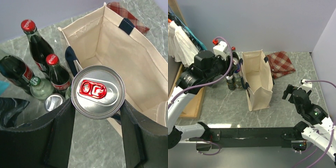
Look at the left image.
(1) What's the distance to the cream canvas bag seen at [136, 59] from the camera position? Round it.
Solution: I'd say 0.41 m.
(2) Any idea how far the cream canvas bag seen at [136, 59] is from the opened can seen at [55, 102]? Round it.
Solution: Estimated: 0.26 m.
(3) When you look at this photo, can you tell me which of the two, the beverage seen at [98, 91] or the opened can seen at [55, 102], is positioned farther away from the camera that took it?
Solution: Looks like the opened can.
(4) Find the true width of the beverage seen at [98, 91]. Round it.
Solution: Somewhere near 0.05 m.
